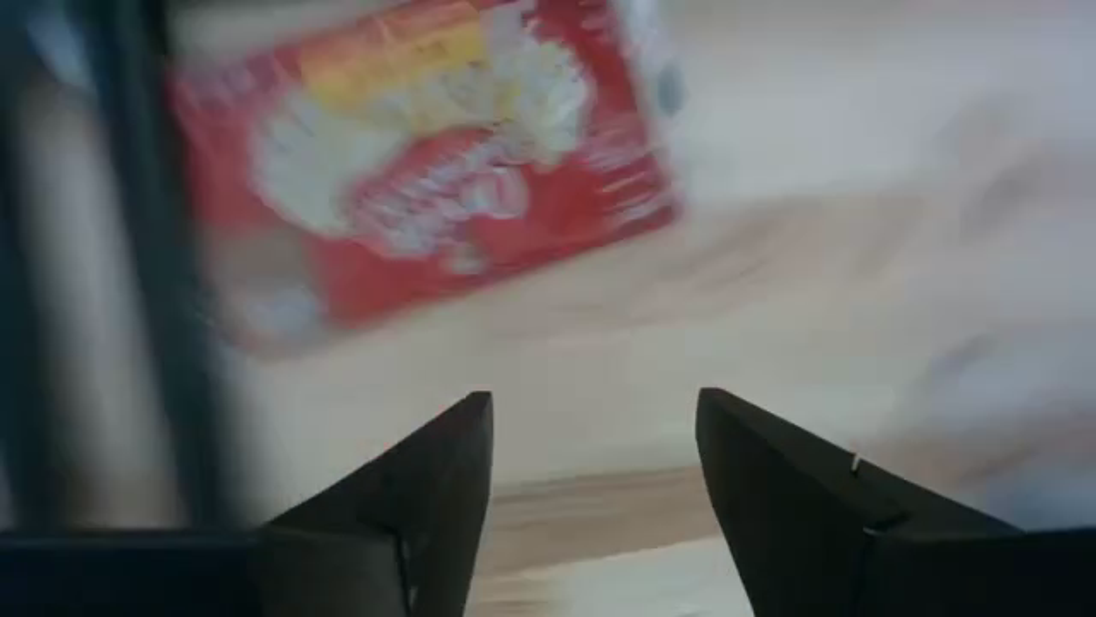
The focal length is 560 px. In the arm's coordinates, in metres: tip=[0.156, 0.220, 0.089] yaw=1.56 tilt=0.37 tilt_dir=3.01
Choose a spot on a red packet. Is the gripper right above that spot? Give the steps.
Red packet: at (420, 163)
Going straight down, the gripper lands at: (566, 369)
Gap right in the picture ≈ -0.052 m
Gap up in the picture ≈ 0.072 m
Picture right, in the arm's axes = (cos(yaw), sin(yaw)) = (cos(1.56), sin(1.56)) = (0.011, 1.000)
Picture up, in the arm's axes = (-sin(yaw), cos(yaw)) = (-1.000, 0.011)
Move = gap right × picture right + gap up × picture up = -0.052 × (0.011, 1.000) + 0.072 × (-1.000, 0.011) = (-0.073, -0.051) m
Target = tip + move = (0.156, 0.220) + (-0.073, -0.051) = (0.083, 0.169) m
Length of the move = √((-0.073)² + (-0.051)²) = 0.089 m
Lined up (within 0.02 m)? 0.089 ≥ 0.02, so no
